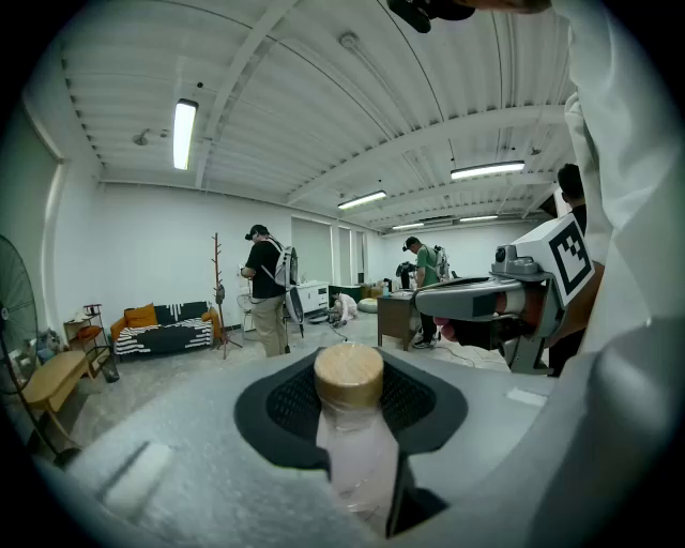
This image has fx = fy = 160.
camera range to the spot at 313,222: 4.37 m
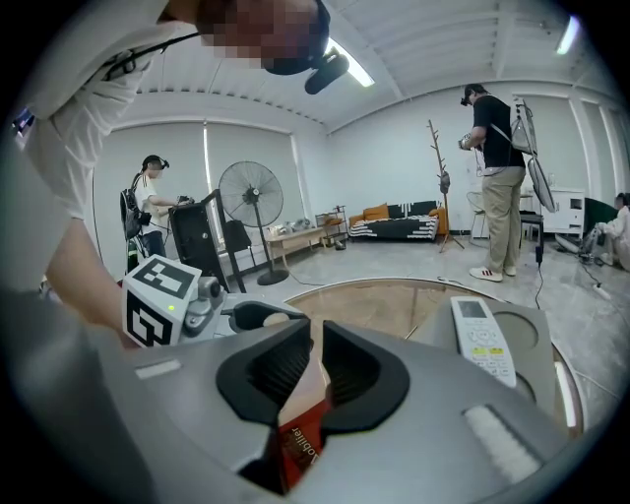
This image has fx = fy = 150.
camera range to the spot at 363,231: 2.64 m
